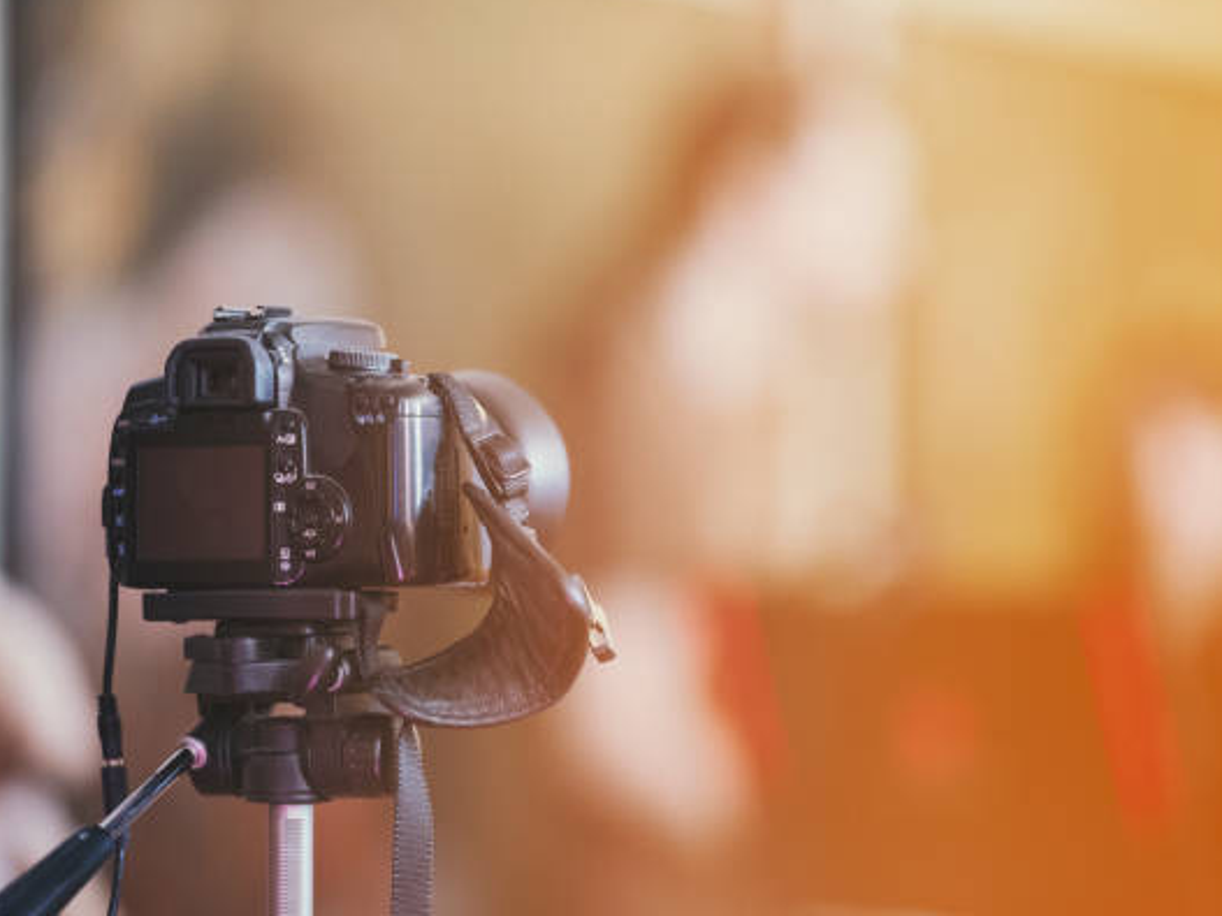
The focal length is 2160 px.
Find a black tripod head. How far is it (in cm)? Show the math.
Location: (288, 692)
Edges: (207, 592), (372, 796)
Apparent span = √((372 − 207)² + (796 − 592)²) = 262 px
Real span ≈ 9.2 cm
Distance from the camera = focal length × real span ÷ apparent span = 2160 × 9.2 ÷ 262 = 75.8 cm
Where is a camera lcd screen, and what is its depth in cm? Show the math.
Location: (200, 502)
Edges: (137, 504), (265, 499)
Apparent span = √((265 − 137)² + (504 − 499)²) = 128 px
Real span ≈ 4.4 cm
Distance from the camera = focal length × real span ÷ apparent span = 2160 × 4.4 ÷ 128 = 74.2 cm
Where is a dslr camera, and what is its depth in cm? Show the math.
Location: (316, 464)
Edges: (112, 464), (562, 460)
Apparent span = √((562 − 112)² + (464 − 460)²) = 450 px
Real span ≈ 15.6 cm
Distance from the camera = focal length × real span ÷ apparent span = 2160 × 15.6 ÷ 450 = 74.9 cm
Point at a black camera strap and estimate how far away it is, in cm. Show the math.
Location: (518, 611)
Edges: (476, 402), (499, 722)
Apparent span = √((499 − 476)² + (722 − 402)²) = 321 px
Real span ≈ 11.0 cm
Distance from the camera = focal length × real span ÷ apparent span = 2160 × 11.0 ÷ 321 = 74.0 cm
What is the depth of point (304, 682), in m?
0.751
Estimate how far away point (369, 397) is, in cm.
75.3
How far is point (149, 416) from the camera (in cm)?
76.3
